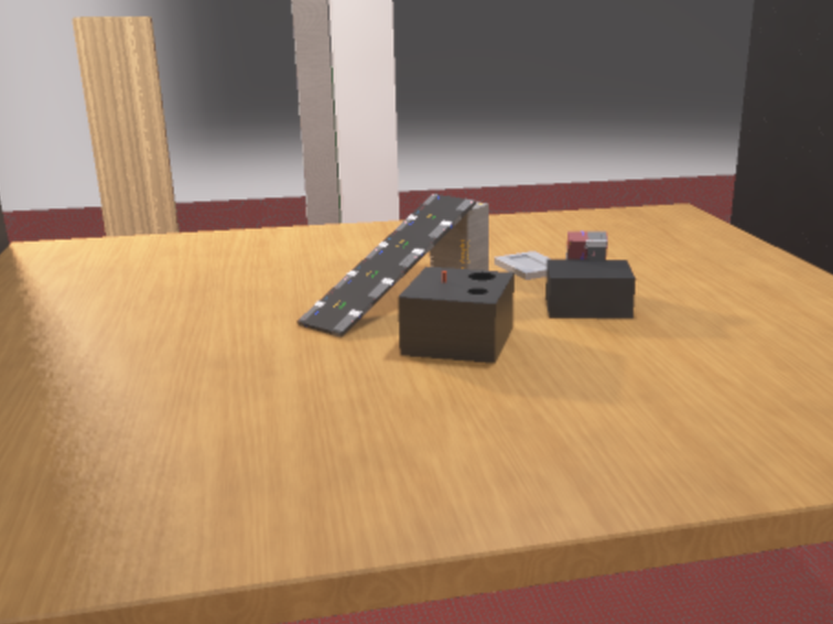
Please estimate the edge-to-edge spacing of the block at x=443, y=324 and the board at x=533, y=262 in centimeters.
15
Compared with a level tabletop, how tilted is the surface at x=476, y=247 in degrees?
90
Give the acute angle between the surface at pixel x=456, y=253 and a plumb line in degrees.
0
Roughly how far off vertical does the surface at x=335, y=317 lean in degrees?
69
